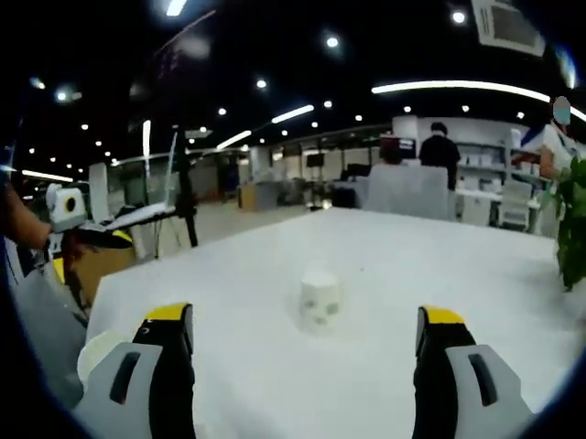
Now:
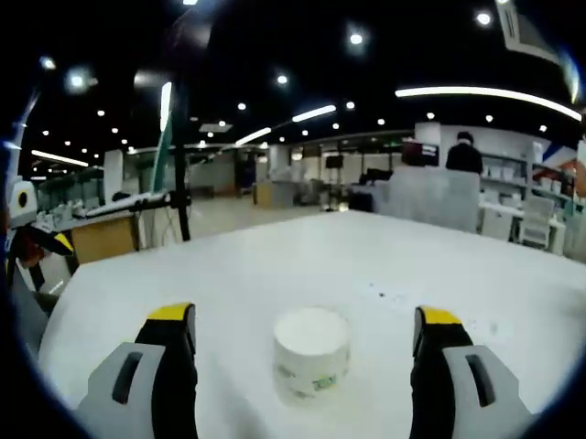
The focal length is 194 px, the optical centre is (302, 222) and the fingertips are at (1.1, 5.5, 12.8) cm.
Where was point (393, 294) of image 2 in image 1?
[380, 285]
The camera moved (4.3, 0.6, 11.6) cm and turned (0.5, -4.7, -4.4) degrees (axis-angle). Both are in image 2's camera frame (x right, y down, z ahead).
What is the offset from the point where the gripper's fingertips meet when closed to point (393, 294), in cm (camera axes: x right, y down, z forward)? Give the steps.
Match in image 1: (380, 285)
Lens distortion: too large to triangulate
Depth by eye ≈ 27.4 cm
Right of the camera ≈ 14.7 cm
Down from the camera ≈ 11.6 cm
Offset = (right, down, depth) − fingertips = (14.7, 11.6, 27.4) − (1.1, 5.5, 12.8) = (13.6, 6.1, 14.6) cm
Would the fingertips close on that exact spot? no
